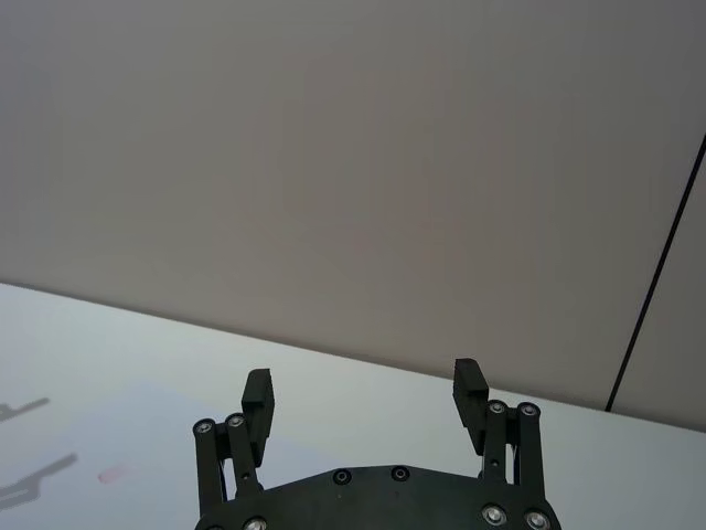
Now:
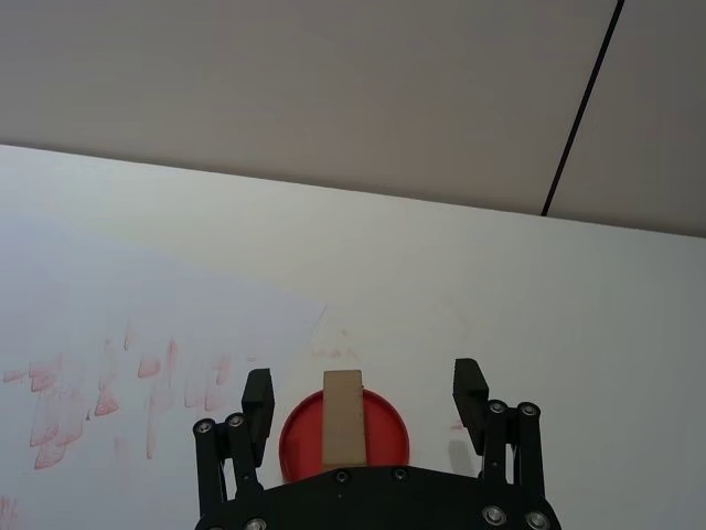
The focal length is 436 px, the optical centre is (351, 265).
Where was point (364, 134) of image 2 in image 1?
[442, 330]
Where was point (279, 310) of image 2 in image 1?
hidden
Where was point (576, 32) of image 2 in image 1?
[630, 272]
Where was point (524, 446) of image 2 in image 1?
on the gripper
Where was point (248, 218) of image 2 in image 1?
[337, 399]
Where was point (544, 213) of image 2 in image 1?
[608, 409]
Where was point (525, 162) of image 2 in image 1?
[589, 365]
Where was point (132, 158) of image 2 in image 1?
[232, 329]
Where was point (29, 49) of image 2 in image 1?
[170, 244]
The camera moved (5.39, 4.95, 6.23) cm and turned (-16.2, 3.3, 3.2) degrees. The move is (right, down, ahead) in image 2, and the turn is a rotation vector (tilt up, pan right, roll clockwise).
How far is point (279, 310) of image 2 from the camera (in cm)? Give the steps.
In image 1: hidden, so can't triangulate
Estimated depth ≈ 29.9 cm
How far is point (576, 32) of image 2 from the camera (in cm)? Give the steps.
In image 1: (630, 272)
Lens distortion: small
Without the rotation = (630, 272) rotated by (16.2, -3.3, -3.2) degrees = (603, 133)
Shift in y = 133 - 32 = 101 px
Pixels from centre = 133 - 265 = -132 px
Depth = (focal length · move down - pixels from centre · move ahead) / shift = (436 · 4.95 - (-132) · 6.23) / 101 = (2158.2 - (-822.36)) / 101 = 2980.56 / 101 = 29.5 cm
